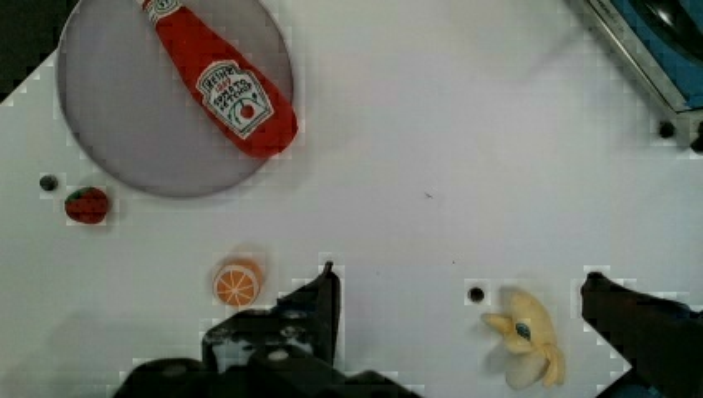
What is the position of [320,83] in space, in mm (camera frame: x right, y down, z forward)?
(-43, -121, 560)

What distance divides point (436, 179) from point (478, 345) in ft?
0.611

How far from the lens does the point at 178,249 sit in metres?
0.557

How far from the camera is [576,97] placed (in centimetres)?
57.2

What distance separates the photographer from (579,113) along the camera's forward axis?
1.880 feet

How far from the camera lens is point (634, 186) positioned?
56.7 cm

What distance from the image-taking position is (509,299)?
1.830 ft

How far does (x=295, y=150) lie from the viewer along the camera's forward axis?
1.837 feet

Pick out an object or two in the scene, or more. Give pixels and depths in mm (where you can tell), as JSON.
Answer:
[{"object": "pale lilac-grey plate", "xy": [125, 125]}, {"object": "ketchup", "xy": [224, 88]}, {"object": "white table", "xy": [456, 125], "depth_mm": 567}]

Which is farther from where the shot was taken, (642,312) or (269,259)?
(269,259)

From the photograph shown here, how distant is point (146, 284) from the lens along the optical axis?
557mm

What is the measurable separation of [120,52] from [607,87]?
0.520 metres

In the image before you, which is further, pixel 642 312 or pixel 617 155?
pixel 617 155

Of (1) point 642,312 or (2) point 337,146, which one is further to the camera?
(2) point 337,146

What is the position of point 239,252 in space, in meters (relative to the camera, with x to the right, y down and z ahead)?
(-0.130, 0.064, 0.555)

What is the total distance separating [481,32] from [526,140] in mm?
128

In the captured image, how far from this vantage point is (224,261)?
1.817ft

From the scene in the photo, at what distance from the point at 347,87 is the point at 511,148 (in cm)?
19.5
